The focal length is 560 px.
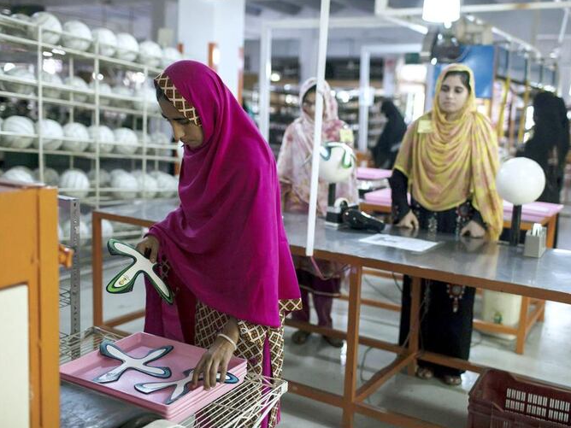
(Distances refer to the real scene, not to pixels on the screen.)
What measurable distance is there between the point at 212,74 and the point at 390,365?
5.90 ft

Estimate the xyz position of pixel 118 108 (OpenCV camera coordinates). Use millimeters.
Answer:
(-1406, -892, 4783)

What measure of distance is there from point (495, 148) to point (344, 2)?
8.94m

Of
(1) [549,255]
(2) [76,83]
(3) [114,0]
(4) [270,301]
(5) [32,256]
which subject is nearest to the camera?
(5) [32,256]

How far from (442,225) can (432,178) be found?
0.24 metres

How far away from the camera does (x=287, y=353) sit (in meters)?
3.22

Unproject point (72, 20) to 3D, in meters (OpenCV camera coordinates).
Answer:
(-1.59, -1.44, 4.23)

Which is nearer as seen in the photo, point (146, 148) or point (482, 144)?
point (482, 144)

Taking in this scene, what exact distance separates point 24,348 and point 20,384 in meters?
0.05

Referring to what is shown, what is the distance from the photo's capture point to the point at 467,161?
263 centimetres

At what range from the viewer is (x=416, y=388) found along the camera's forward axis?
9.27 feet

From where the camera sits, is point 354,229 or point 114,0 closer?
point 354,229

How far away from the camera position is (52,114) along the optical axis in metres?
5.20

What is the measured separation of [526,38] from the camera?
1178 centimetres

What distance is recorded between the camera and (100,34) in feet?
14.3

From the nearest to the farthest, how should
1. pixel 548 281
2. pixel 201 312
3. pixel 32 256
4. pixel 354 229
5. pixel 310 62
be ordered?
pixel 32 256
pixel 201 312
pixel 548 281
pixel 354 229
pixel 310 62

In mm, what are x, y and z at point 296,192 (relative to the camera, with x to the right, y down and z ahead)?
(62, -123, 3249)

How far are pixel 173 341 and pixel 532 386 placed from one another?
61.2 inches

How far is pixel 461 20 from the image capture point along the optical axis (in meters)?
4.86

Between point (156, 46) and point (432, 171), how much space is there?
3046 millimetres

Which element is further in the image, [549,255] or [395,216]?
[395,216]

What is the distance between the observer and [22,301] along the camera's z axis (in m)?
0.79

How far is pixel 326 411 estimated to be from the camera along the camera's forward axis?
2553mm
